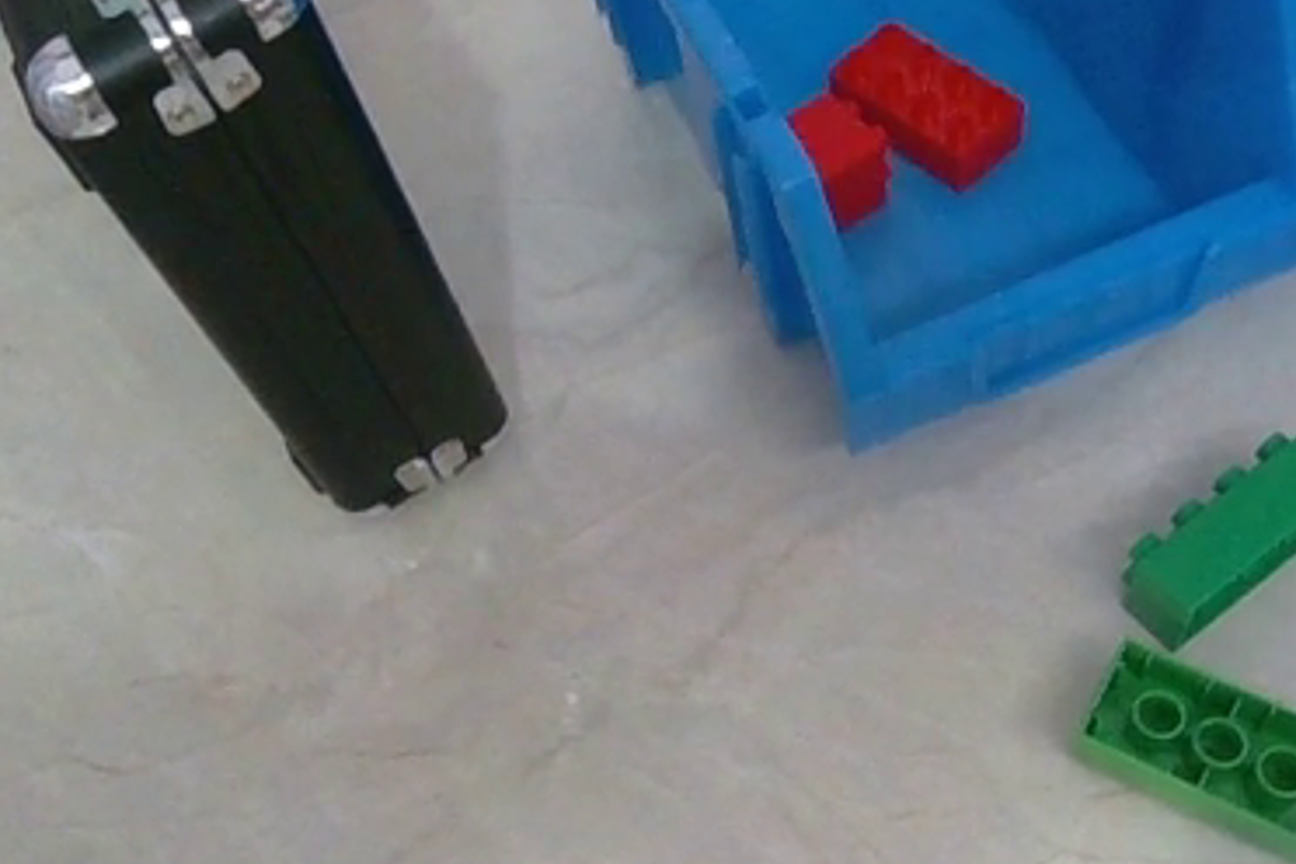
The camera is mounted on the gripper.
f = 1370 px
### Placing cropped thumbnails of the green lego at <1273, 775> and the red lego at <938, 106> side by side in their original left-to-right order, which would be at the left end, the red lego at <938, 106> or the green lego at <1273, 775>?
the red lego

### If a pan meant to centre the red lego at <938, 106> went the right way but far too far, which edge of the view would the red lego at <938, 106> drift toward, right or left?
left

### To make the centring error on the green lego at <1273, 775> worse, should the camera be rotated right or left?
left

### Scanning the photo from its right edge to its left, does the centre come after or before the black case at <179, 71>?
before

